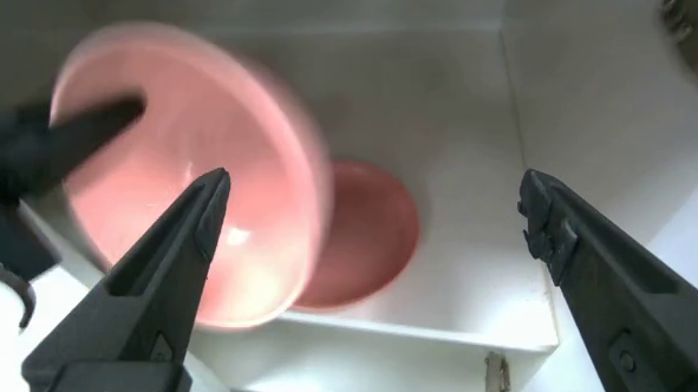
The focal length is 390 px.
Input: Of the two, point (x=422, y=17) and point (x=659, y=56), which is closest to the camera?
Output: point (x=659, y=56)
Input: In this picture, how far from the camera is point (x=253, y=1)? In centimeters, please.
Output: 61.6
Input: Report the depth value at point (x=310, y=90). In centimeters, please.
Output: 49.8
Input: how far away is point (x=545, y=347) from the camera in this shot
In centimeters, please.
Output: 27.6
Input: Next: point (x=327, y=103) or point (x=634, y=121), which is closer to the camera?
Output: point (x=634, y=121)
